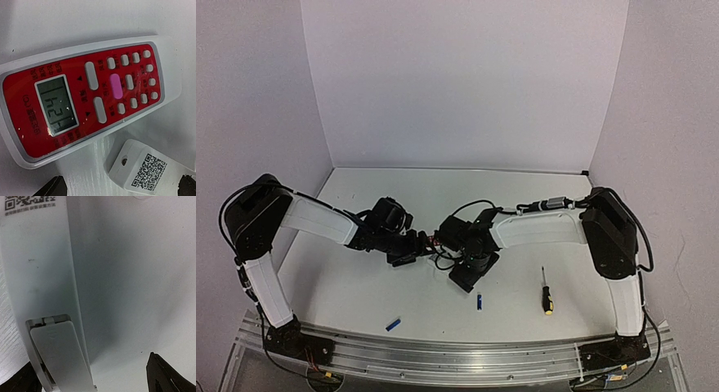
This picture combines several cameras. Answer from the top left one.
Left or right of the claw is the wide remote @ (x=82, y=99)? Tell me briefly.
Left, that's it.
If the hand keeps moving straight where it points, how far until the fingertips are level with the wide remote @ (x=82, y=99)? Tell me briefly.
Approx. 1.4 centimetres.
How far should you strafe to line up with the slim remote @ (x=146, y=170)? Tell me briefly.
Around 1.7 centimetres to the right.
How far away does the slim remote @ (x=146, y=170) sit from the point where this was shot? Tell me briefly.
Maybe 11.0 centimetres.
Gripper frame: the wide remote @ (x=82, y=99)'s up/down offset from the tool axis? Tell me briefly.
Roughly 5.3 centimetres up.
